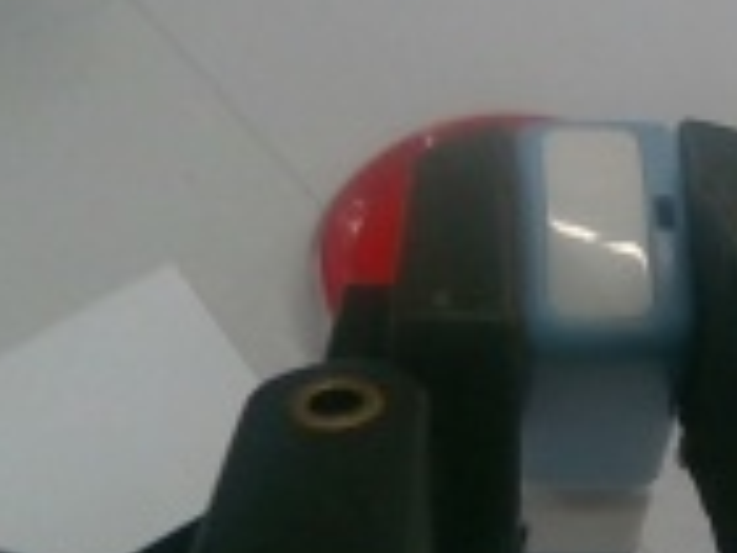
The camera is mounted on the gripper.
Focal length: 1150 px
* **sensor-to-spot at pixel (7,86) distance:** 31 cm
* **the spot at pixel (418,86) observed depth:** 29 cm
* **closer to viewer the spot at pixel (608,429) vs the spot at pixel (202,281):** the spot at pixel (608,429)
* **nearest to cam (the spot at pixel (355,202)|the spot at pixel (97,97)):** the spot at pixel (355,202)
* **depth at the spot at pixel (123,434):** 23 cm
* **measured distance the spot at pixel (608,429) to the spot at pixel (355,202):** 16 cm
